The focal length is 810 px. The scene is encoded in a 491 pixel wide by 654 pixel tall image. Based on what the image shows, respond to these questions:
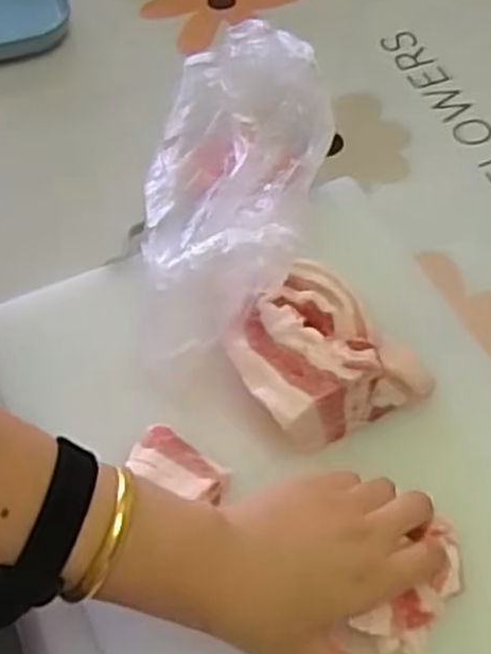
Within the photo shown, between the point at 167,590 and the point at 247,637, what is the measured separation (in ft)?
0.17

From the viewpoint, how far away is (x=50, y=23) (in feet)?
2.49

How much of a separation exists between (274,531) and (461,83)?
0.53 m

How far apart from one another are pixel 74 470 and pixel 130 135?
0.40m

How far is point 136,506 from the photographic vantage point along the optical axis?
391 millimetres

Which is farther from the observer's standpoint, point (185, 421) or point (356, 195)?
point (356, 195)

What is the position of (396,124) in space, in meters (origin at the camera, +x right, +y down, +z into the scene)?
(0.141, -0.189, 0.748)

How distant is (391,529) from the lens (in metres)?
0.45

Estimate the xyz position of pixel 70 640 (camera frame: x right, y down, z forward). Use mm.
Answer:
(-96, 172, 464)

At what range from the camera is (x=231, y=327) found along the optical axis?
545mm

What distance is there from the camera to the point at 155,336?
0.57 meters

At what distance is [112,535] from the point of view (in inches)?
15.06

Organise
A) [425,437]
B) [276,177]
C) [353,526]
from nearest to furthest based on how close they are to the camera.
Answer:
[353,526] < [276,177] < [425,437]

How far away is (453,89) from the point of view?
777 mm

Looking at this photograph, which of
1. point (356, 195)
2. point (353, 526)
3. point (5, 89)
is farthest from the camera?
point (5, 89)

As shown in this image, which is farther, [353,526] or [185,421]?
[185,421]

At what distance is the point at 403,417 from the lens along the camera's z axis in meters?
0.57

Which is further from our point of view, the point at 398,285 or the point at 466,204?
the point at 466,204

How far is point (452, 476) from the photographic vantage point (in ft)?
1.86

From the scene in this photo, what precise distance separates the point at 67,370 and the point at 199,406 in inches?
3.85

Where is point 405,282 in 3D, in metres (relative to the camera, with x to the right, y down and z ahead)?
(0.124, -0.035, 0.630)

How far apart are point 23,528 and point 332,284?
10.96 inches

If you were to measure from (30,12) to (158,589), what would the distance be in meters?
0.59
